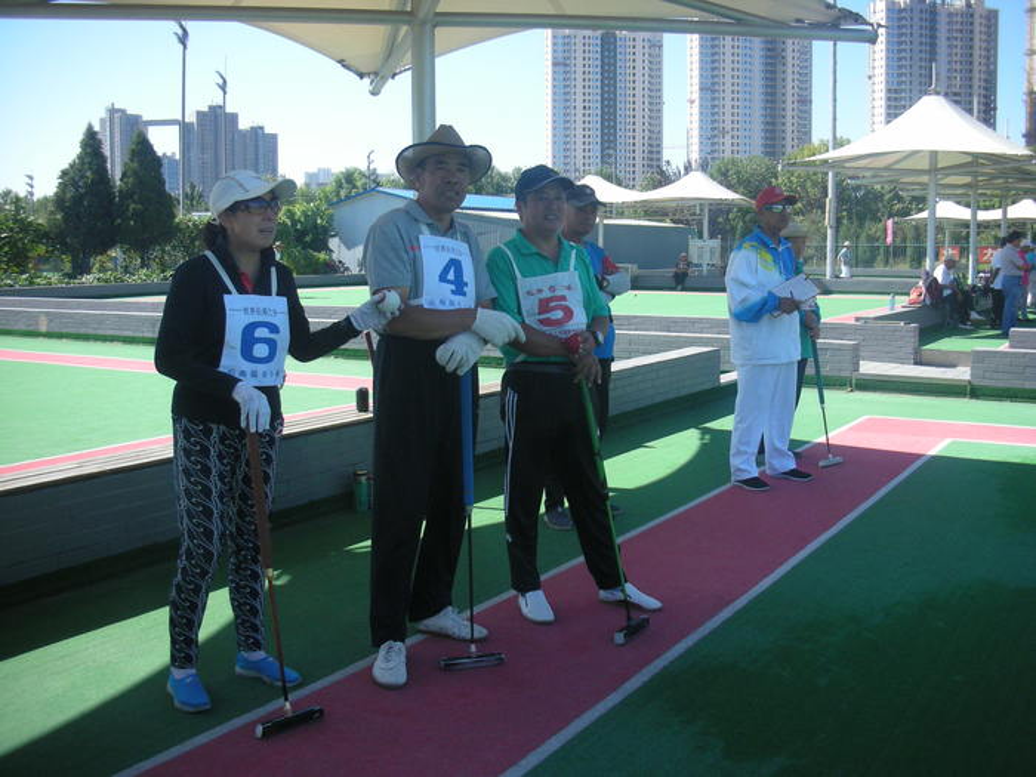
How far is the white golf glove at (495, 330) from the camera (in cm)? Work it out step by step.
Edge pixels: (473, 322), (525, 339)
Real size across the view ≈ 17.5 cm
Size in pixels = √((525 − 473)² + (339 − 322)²) = 55 px
Focal length ≈ 1050 px
Depth = focal length × real size ÷ size in pixels = 1050 × 17.5 ÷ 55 = 334.1 cm
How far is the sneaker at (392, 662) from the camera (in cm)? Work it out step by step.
Edge pixels: (390, 641), (390, 688)
Real size across the view ≈ 15.7 cm
Size in pixels = 688 − 641 = 47 px
Depth = focal length × real size ÷ size in pixels = 1050 × 15.7 ÷ 47 = 350.7 cm
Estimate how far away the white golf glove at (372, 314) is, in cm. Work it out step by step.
Edge pixels: (356, 329), (399, 294)
Real size across the view ≈ 17.0 cm
Size in pixels = √((399 − 356)² + (329 − 294)²) = 55 px
Depth = focal length × real size ÷ size in pixels = 1050 × 17.0 ÷ 55 = 324.5 cm
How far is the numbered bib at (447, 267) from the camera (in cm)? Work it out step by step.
Edge pixels: (445, 237), (445, 309)
Real size across the view ≈ 23.4 cm
Size in pixels = 309 − 237 = 72 px
Depth = focal length × real size ÷ size in pixels = 1050 × 23.4 ÷ 72 = 341.2 cm
